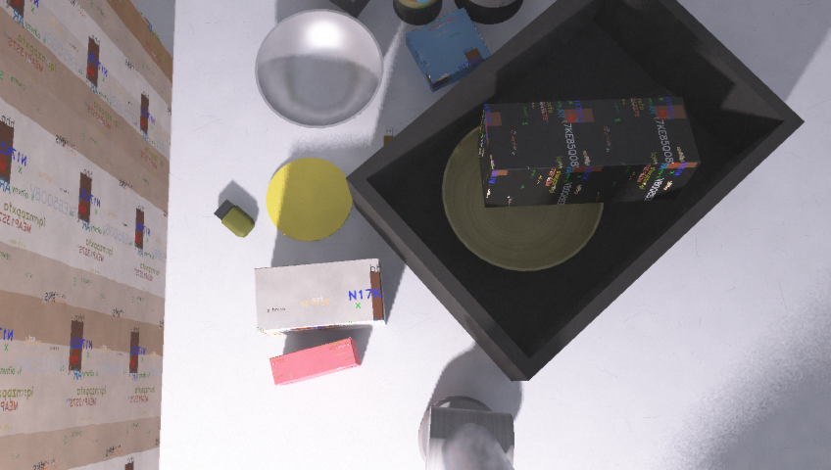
Measured from the camera, the box at (315, 361) is 71.2 cm away.
From where the picture was taken, pixel (228, 403) is about 77.0 cm away.
Taking depth into account, the box at (315, 361) and the coaster at (309, 199) are 19.6 cm apart.
Measured from the camera, the coaster at (309, 199) is 81.3 cm away.
